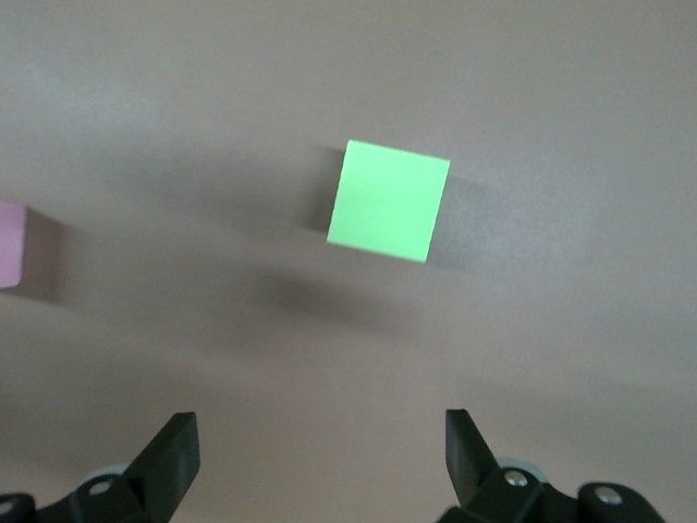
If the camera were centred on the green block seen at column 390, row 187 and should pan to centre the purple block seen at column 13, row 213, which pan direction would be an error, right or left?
right
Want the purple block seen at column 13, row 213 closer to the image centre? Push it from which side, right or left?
left
